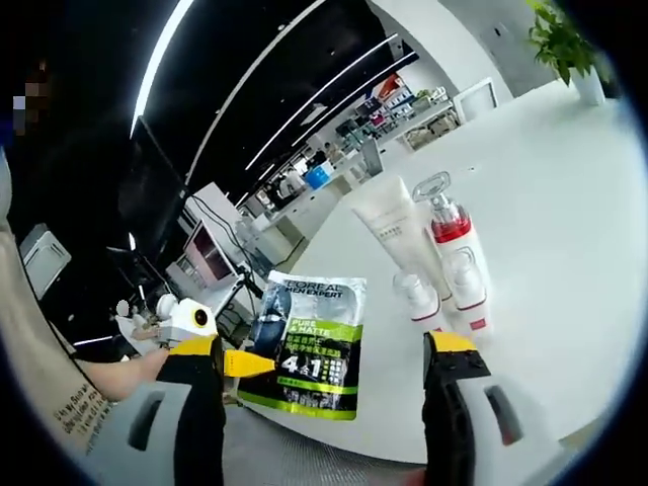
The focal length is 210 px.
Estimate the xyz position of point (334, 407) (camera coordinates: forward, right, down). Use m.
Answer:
(0.128, 0.010, 0.128)

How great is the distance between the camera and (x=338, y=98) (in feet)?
14.300

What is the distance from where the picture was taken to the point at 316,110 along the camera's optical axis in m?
4.514

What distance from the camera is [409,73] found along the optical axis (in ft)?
11.014

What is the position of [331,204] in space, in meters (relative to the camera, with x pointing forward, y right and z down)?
(2.828, 0.129, -0.515)

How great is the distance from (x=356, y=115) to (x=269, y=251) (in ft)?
12.169

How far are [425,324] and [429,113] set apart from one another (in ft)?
9.171

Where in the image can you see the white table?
[567,223]

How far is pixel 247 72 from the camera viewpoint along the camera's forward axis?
6.719 feet

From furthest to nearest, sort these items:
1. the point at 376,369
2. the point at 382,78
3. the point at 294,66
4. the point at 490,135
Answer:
the point at 382,78
the point at 294,66
the point at 490,135
the point at 376,369

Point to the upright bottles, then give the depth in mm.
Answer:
(449,264), 140 mm

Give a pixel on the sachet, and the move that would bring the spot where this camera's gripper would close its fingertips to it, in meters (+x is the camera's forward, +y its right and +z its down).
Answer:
(309, 347), offset (0.034, -0.022, 0.032)

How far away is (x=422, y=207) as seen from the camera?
0.174 metres

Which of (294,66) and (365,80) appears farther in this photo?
(365,80)

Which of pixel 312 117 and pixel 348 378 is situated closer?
pixel 348 378

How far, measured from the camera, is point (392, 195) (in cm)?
18.1

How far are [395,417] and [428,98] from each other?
4483 mm

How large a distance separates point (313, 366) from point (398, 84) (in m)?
5.392

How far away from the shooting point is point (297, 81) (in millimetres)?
3008

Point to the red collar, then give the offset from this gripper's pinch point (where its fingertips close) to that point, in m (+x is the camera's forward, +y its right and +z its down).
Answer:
(451, 230), offset (0.030, 0.099, -0.066)

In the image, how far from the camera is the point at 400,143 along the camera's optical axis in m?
2.224
